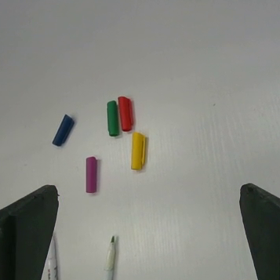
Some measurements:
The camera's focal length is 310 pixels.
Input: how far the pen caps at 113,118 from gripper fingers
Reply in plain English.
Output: The straight-line distance between the gripper tips and the pen caps at 113,118 is 8.9 inches.
